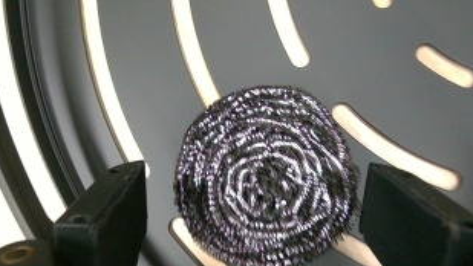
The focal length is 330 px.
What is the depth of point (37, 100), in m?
0.142
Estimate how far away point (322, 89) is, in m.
0.133
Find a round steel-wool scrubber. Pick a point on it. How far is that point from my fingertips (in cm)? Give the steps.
Where the fingertips would meet: pixel (247, 182), depth ≈ 11.2 cm
Round steel-wool scrubber: pixel (267, 176), depth ≈ 9.6 cm
Ahead = object depth - fingertip depth = 9.6 - 11.2 = -1.6 cm
Right of the fingertips ≈ 0.4 cm
Down from the fingertips ≈ -0.3 cm
Straight-line distance = sqrt(ahead^2 + right^2 + down^2) = sqrt((-1.6)^2 + 0.4^2 + (-0.3)^2) = 1.7 cm
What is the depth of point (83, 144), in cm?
14.1
